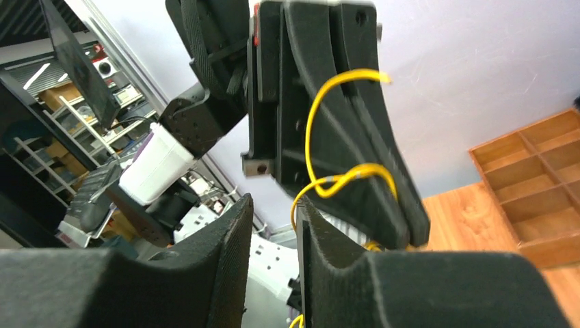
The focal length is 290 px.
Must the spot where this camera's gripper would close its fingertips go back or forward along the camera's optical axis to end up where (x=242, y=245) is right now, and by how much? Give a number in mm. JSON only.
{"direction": "back", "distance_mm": 42}

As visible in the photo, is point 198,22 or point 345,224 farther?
point 198,22

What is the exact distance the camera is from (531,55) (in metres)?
0.491

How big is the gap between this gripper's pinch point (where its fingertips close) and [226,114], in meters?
0.137

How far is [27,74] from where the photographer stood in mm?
3970

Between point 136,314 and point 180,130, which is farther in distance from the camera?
point 180,130

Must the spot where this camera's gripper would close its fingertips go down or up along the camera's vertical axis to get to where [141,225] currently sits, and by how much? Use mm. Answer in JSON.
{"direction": "down", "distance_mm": 74}

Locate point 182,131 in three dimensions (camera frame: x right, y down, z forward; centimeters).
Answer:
(-10.1, -3.0, 28.1)

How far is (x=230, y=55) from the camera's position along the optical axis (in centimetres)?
22.3

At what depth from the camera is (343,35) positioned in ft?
0.471

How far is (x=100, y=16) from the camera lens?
0.634 m

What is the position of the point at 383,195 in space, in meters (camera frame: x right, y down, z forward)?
(0.038, 0.013, 0.115)

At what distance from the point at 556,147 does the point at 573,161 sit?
1.35 inches

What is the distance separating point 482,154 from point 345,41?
1.897 feet

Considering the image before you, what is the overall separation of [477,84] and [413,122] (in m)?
0.128

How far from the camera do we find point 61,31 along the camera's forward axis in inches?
23.25

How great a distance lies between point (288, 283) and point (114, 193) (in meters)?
0.274

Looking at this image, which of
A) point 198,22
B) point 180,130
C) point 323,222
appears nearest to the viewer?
point 323,222

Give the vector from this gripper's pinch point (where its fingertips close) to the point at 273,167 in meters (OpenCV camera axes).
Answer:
(-0.002, -0.016, 0.028)

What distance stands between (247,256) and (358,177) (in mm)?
56

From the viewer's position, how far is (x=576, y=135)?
0.505 meters

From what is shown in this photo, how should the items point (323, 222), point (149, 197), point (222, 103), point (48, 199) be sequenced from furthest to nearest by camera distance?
point (48, 199), point (149, 197), point (222, 103), point (323, 222)

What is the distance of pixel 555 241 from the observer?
0.371 m

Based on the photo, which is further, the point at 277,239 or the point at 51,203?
the point at 51,203

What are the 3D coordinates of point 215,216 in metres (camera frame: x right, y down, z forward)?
(-0.111, 0.084, 0.458)

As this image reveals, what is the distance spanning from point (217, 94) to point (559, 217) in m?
0.516

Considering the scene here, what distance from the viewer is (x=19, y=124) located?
12.488 feet
